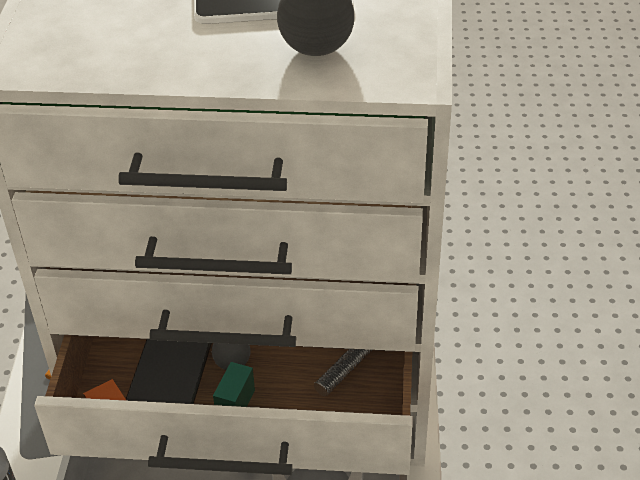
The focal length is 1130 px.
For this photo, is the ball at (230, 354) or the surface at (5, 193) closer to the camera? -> The surface at (5, 193)
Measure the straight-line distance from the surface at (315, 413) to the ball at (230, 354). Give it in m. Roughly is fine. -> About 0.16 meters
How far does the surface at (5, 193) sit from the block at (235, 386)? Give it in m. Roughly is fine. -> About 0.32 meters
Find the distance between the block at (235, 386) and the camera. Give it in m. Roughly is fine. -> About 1.20 meters
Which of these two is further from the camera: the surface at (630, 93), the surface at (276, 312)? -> The surface at (630, 93)
